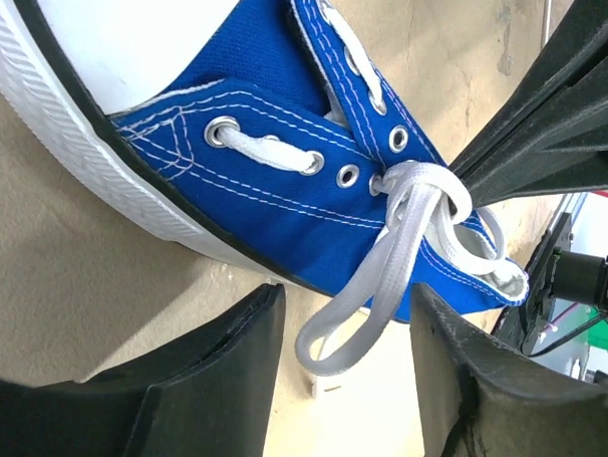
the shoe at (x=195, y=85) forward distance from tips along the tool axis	1.3 centimeters
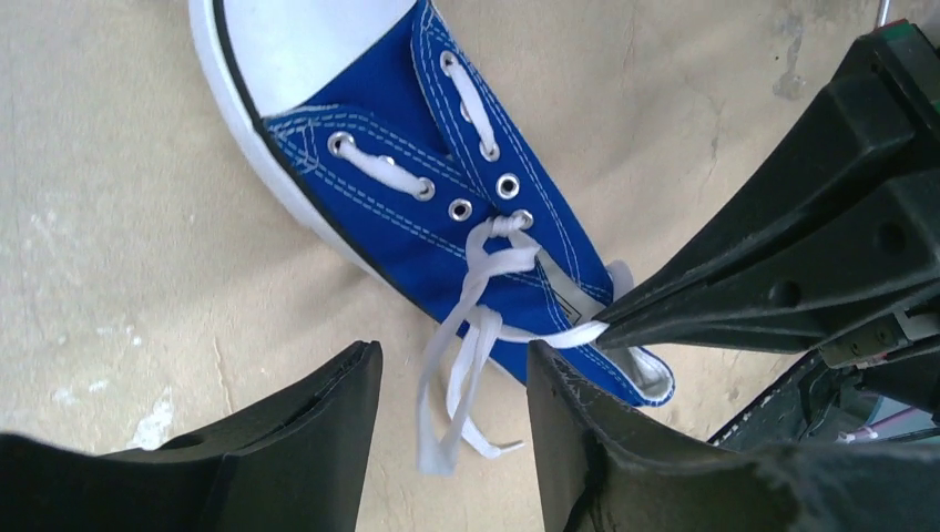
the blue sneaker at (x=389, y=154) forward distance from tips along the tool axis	6.6 centimeters
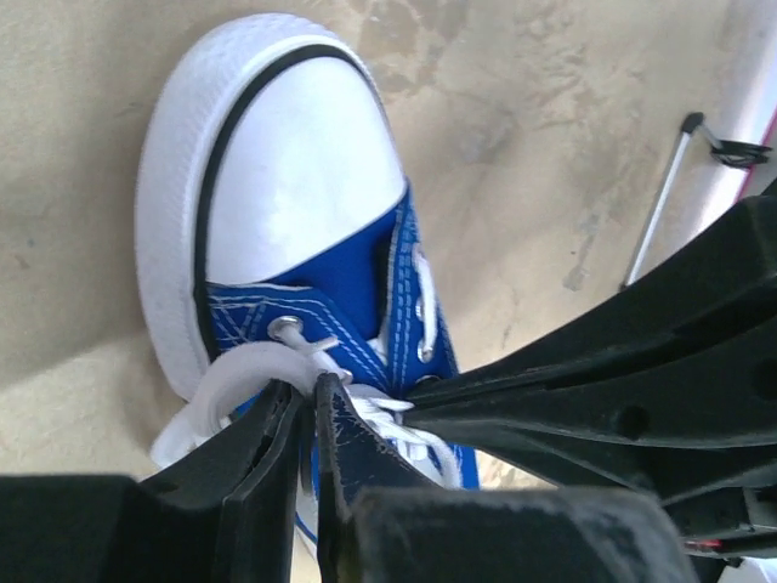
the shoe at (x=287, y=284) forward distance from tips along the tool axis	1.3 centimeters
